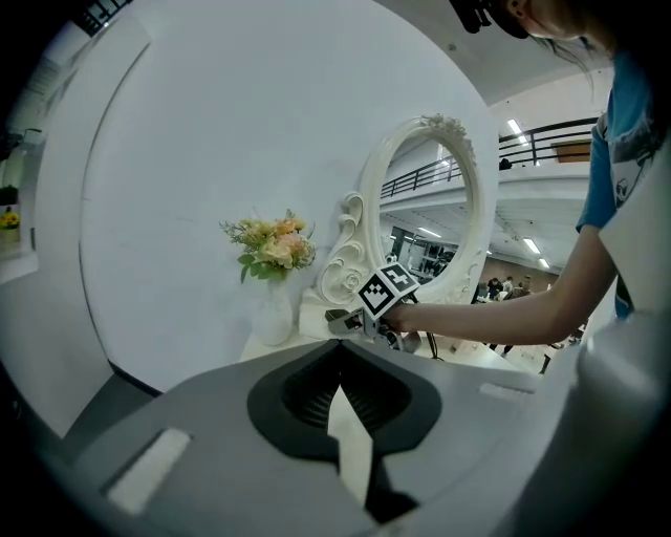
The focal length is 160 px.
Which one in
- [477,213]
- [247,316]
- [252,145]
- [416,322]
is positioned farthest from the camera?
[477,213]

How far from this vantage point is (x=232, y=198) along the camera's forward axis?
0.356 meters

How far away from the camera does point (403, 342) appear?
253mm

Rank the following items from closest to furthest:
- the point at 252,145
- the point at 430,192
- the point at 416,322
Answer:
the point at 416,322
the point at 252,145
the point at 430,192

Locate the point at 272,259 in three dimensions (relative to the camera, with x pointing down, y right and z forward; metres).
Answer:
(-0.012, -0.130, 0.301)

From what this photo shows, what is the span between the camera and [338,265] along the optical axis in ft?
1.414

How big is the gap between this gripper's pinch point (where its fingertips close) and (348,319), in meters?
0.210

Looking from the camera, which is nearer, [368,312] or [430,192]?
[368,312]

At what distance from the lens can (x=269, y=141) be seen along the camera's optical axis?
34.0 cm

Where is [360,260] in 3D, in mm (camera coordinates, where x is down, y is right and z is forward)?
(-14, 63, 440)

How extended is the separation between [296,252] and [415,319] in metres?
0.255

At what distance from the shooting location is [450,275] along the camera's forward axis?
55.5 centimetres

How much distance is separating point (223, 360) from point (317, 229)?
22.63 inches

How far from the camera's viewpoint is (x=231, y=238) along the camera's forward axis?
0.292m

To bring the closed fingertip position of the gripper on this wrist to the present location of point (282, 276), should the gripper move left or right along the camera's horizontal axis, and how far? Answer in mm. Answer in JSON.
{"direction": "left", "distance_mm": 123}

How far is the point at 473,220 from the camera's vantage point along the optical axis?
528 millimetres

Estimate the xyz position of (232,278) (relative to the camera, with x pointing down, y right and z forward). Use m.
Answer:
(0.037, -0.300, 0.402)

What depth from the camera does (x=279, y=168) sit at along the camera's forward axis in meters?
0.363

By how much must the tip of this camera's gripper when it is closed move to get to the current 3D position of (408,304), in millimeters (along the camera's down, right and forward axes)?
(14, 114, 145)

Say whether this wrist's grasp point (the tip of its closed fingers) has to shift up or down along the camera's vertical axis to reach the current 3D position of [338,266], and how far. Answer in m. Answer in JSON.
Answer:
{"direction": "up", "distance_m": 0.050}

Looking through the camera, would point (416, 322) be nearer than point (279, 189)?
Yes

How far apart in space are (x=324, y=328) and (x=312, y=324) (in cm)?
2.9

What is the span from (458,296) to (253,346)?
0.761 metres

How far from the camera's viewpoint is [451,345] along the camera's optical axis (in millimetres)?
496

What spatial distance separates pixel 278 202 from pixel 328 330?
0.343 metres

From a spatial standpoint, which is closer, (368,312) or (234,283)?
(368,312)

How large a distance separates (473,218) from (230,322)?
0.983 metres
